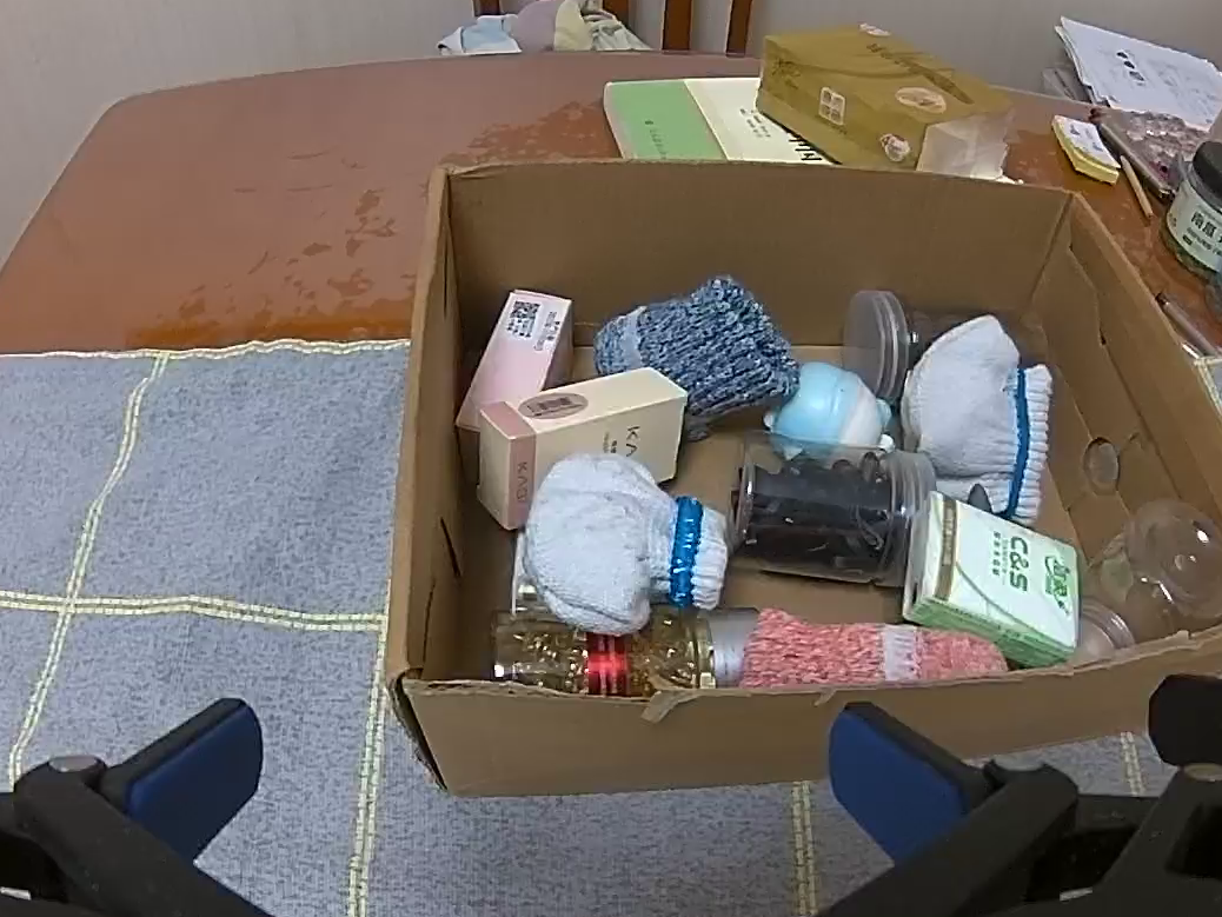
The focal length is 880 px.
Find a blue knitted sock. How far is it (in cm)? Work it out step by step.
Position in the image: (716, 338)
Edges: (667, 300), (718, 416)
Size in the image = sqrt((718 - 667)**2 + (416 - 300)**2) = 127 px
Real size ~ 5.1 cm
Depth = focal length * real size / size in the image = 880 * 5.1 / 127 = 35.3 cm
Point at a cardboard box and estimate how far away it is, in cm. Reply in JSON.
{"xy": [611, 238], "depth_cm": 35.8}
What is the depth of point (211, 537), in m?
0.356
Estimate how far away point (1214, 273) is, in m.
0.456
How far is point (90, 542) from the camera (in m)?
0.356
